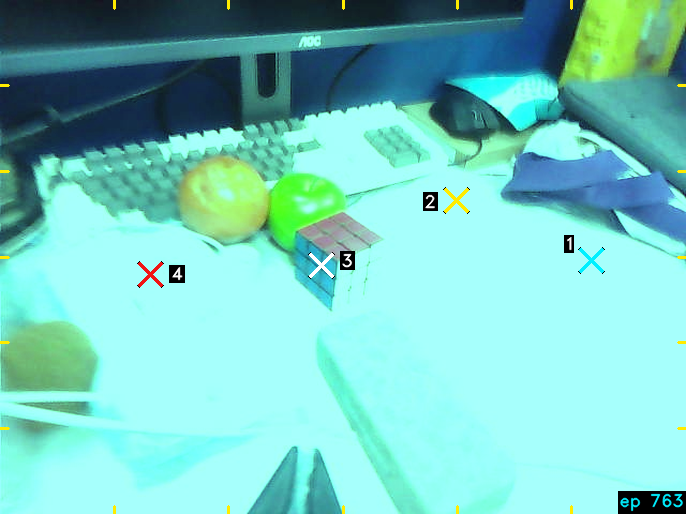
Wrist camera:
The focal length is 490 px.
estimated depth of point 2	58.5 centimetres.
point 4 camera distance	38.1 centimetres.
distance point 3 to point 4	13.6 centimetres.
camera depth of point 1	51.5 centimetres.
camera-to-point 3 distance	41.3 centimetres.
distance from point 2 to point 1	16.1 centimetres.
